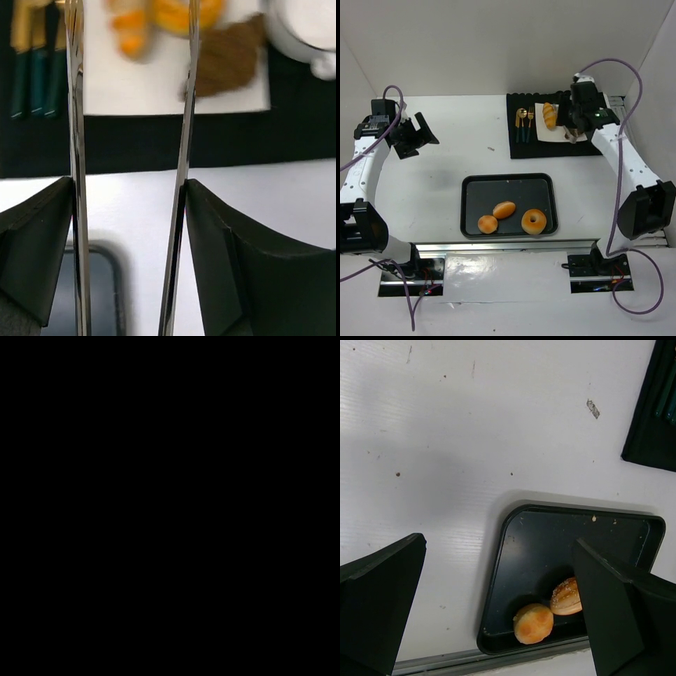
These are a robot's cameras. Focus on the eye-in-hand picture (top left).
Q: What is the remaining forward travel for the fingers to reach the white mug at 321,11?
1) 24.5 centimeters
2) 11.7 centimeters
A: 1
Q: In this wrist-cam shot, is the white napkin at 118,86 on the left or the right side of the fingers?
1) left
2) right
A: 1
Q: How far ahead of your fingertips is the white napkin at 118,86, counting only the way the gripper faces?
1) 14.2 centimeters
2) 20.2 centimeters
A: 2
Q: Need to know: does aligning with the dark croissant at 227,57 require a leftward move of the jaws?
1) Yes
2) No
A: 2
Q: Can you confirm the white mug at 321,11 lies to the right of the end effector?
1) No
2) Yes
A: 2
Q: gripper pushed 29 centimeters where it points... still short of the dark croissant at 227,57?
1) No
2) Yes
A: 1
